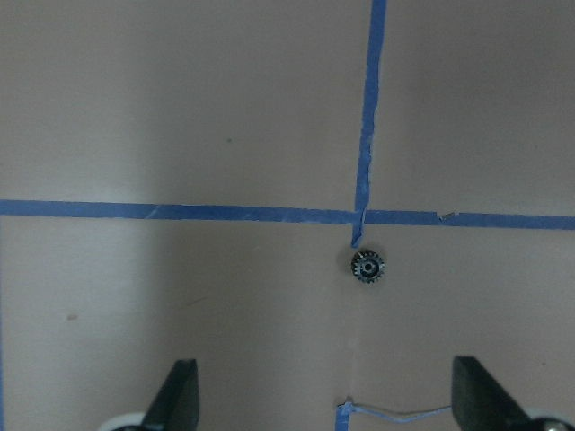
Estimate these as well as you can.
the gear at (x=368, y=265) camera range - 291 millimetres
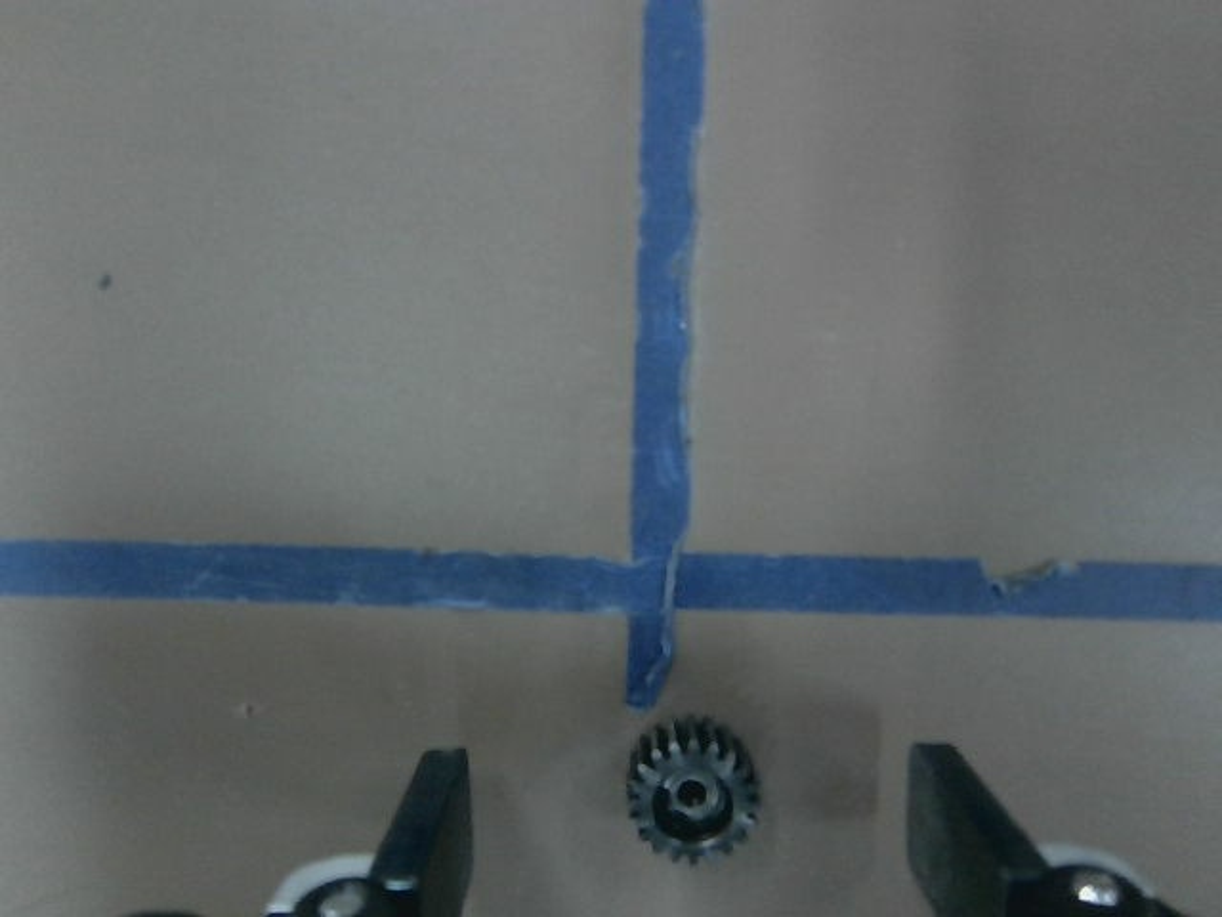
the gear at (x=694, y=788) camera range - 164 millimetres
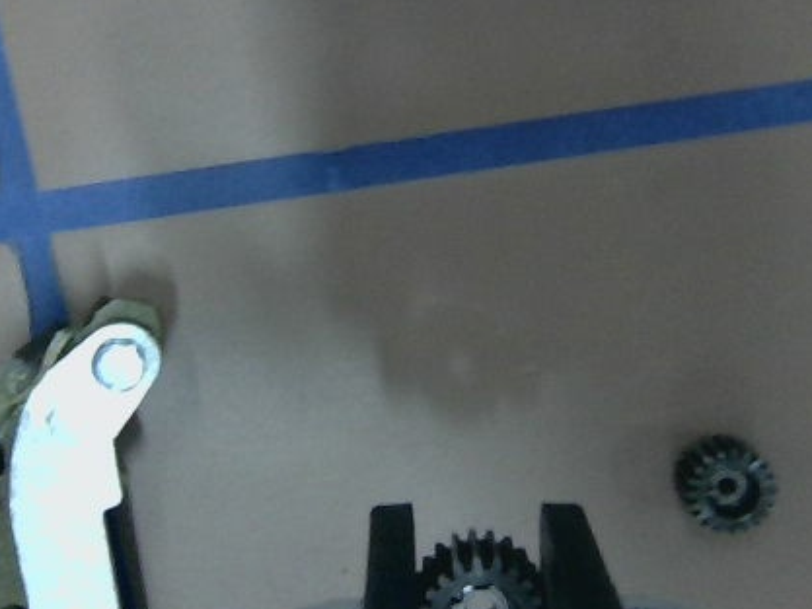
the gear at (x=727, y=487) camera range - 205 millimetres
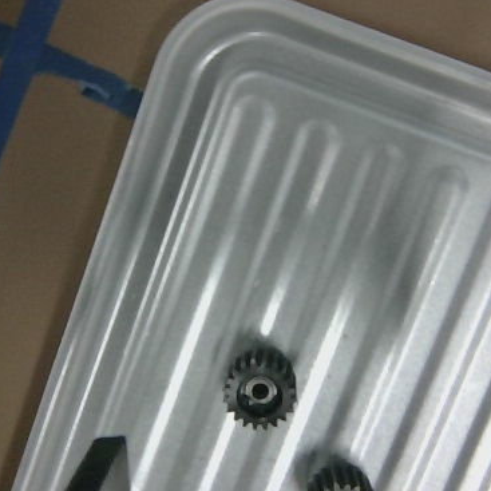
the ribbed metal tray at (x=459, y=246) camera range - 182 millimetres
